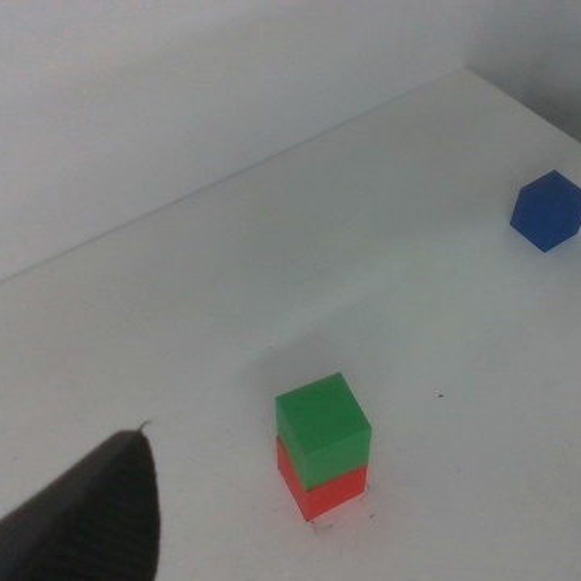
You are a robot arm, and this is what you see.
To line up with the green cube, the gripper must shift left.
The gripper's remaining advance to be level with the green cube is 32.2 cm.
